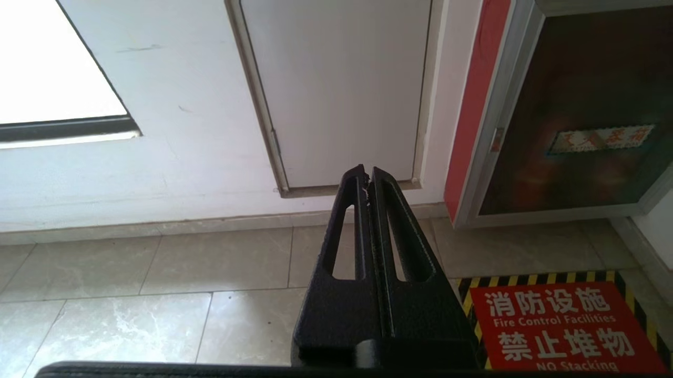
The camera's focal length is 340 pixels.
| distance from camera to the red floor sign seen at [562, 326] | 115.6 centimeters. |
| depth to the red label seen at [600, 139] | 99.4 centimeters. |
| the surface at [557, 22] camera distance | 75.1 centimeters. |
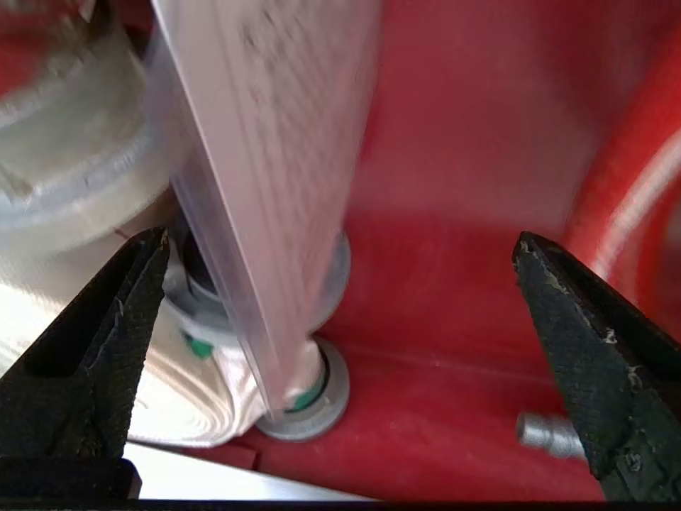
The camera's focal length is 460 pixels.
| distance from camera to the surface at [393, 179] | 29.1 centimeters. |
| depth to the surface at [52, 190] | 14.1 centimeters. |
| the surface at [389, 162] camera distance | 28.1 centimeters. |
